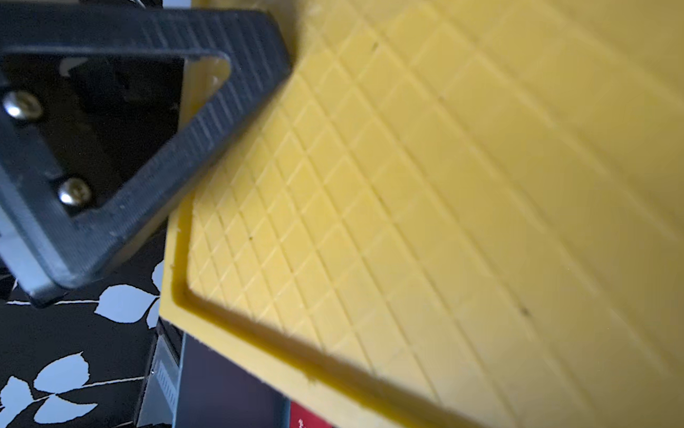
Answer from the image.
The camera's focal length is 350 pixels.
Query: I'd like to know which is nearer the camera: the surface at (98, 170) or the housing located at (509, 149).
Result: the housing located at (509, 149)
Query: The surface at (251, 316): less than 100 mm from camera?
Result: yep
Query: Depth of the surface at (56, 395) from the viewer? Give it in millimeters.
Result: 638 mm
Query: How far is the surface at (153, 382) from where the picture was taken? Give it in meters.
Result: 0.696 m
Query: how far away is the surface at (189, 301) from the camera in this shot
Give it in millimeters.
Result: 106 mm
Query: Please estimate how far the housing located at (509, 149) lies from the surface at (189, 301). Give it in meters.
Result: 0.096 m
